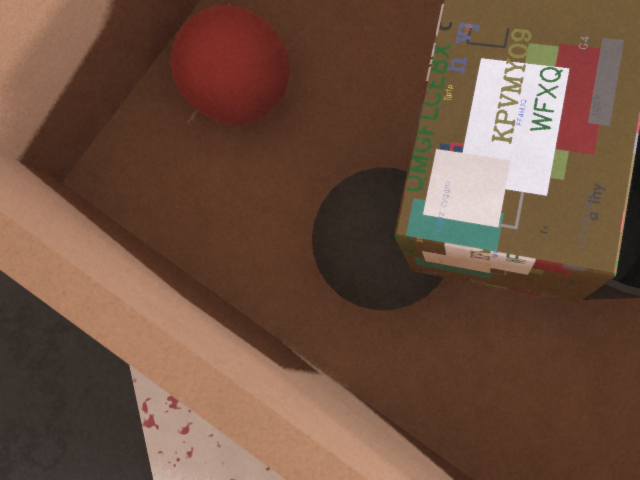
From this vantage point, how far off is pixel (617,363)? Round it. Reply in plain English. Maybe 38 centimeters.
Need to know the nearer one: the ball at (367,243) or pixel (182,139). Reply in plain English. Going with the ball at (367,243).
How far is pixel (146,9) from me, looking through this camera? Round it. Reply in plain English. Maybe 35 centimeters.
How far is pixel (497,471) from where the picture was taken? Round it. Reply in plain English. Depth: 38 centimeters.
